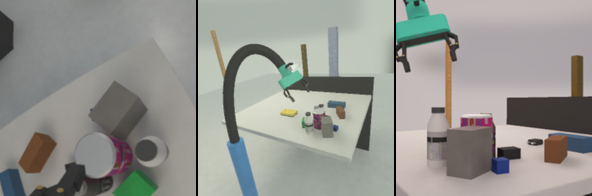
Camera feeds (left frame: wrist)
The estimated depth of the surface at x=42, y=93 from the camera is 135.7 centimeters.
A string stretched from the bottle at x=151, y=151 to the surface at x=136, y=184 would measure 10.8 centimeters.
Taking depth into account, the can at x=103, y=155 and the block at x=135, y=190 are 9.6 centimeters apart.
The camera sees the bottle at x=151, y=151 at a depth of 23.1 centimeters.
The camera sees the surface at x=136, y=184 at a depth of 30.0 centimeters.
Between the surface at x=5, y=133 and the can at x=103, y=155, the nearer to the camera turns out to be the can at x=103, y=155.
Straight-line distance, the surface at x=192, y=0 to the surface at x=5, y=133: 135.4 centimeters.
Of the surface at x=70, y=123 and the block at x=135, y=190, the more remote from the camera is the surface at x=70, y=123.
